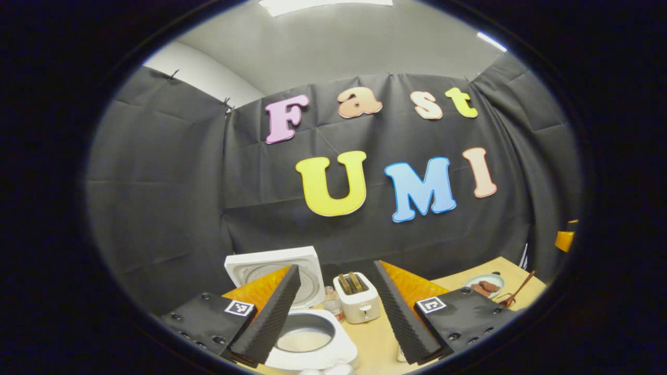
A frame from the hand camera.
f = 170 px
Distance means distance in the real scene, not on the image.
- d(the point at 221,171, the point at 293,262): 85.7 centimetres.
- the point at 293,262 distance to camera: 38.1 centimetres.
- the point at 221,171 depth (from camera): 88.0 centimetres.
- viewer distance to the point at 362,169: 81.5 centimetres.
- range to the point at 250,205: 86.0 centimetres.
- camera depth of the point at 384,83: 82.9 centimetres.
